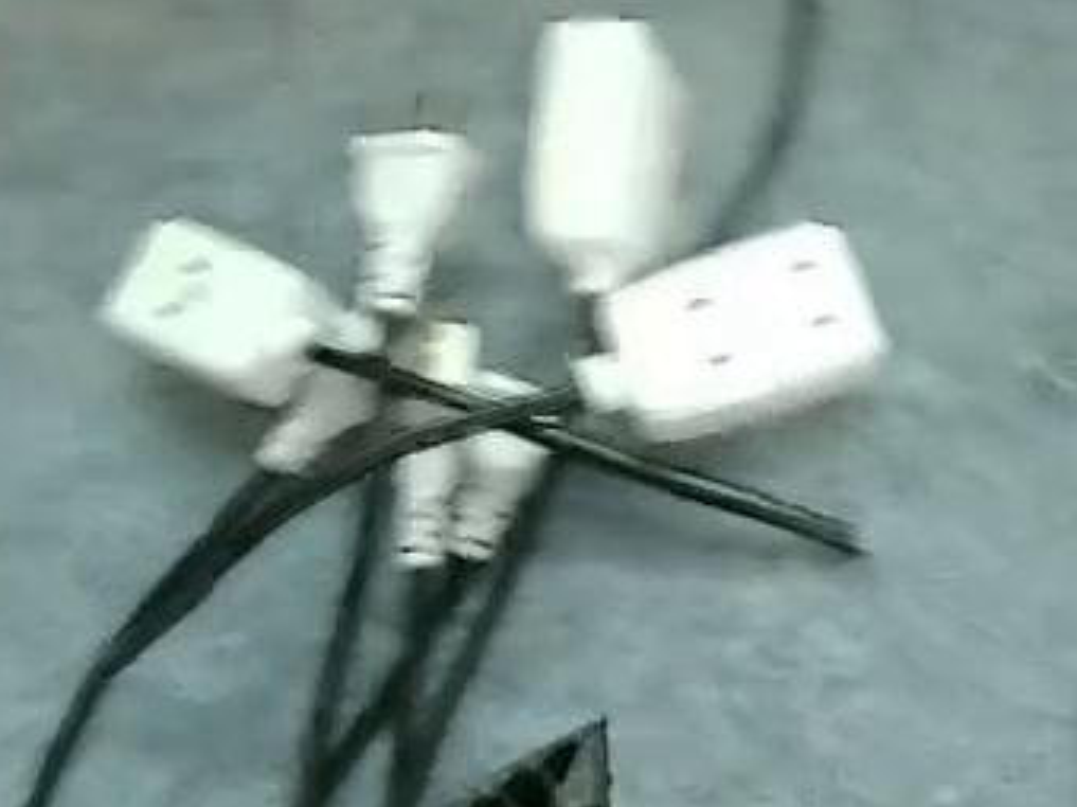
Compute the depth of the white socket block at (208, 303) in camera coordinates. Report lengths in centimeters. Roughly 31 cm.
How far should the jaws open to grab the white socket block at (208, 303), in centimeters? About 3 cm.
